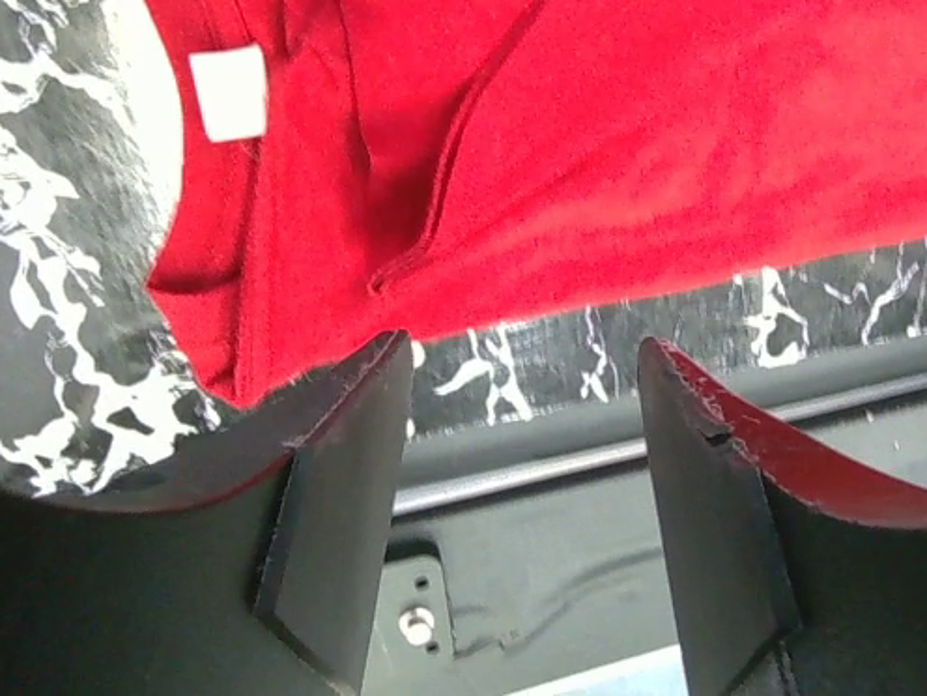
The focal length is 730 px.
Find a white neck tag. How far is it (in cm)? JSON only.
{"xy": [228, 96], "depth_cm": 21.8}
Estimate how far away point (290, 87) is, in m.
0.222
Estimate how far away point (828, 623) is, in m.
0.060
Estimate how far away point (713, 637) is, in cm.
9.4
